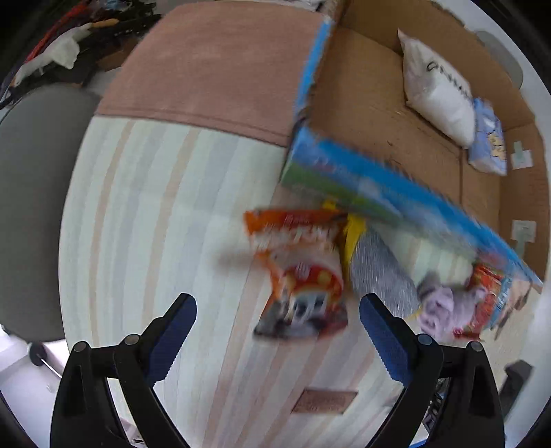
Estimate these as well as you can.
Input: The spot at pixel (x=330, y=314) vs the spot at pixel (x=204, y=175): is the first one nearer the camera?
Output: yes
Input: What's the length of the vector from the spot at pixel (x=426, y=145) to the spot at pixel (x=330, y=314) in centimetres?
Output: Just about 19.4 centimeters.
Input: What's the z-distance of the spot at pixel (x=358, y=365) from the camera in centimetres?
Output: It's roughly 18.5 centimeters from the lens.
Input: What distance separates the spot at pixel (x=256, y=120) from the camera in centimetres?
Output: Looks like 16.8 centimeters.
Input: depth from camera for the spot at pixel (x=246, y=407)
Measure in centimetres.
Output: Somewhere near 18.0 centimeters.
